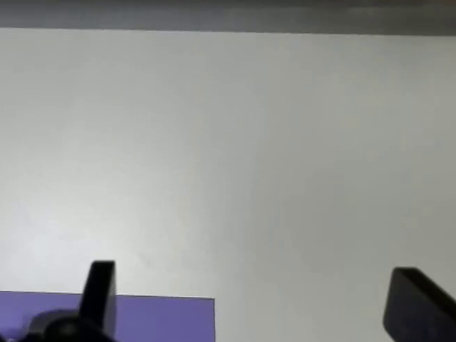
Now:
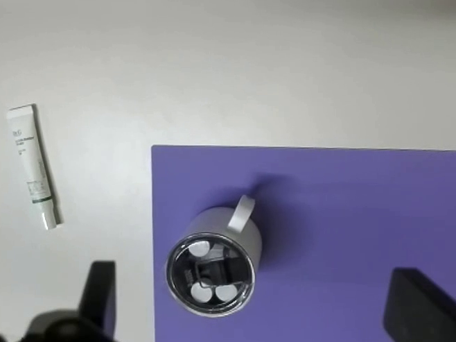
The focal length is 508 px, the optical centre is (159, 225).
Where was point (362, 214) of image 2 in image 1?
out of view
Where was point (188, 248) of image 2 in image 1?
out of view
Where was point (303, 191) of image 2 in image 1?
hidden
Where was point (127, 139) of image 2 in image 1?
out of view
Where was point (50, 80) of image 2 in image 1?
out of view
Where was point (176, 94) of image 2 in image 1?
out of view
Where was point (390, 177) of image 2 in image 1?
[141, 318]
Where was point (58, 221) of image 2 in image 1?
out of view
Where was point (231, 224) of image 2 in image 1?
out of view
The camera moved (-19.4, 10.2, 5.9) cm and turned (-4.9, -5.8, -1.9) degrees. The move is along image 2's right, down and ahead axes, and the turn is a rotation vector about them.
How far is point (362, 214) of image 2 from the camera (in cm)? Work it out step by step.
In image 1: out of view, so can't triangulate
Depth by eye ≈ 52.0 cm
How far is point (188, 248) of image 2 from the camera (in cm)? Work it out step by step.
In image 1: out of view, so can't triangulate
Depth by eye ≈ 48.4 cm
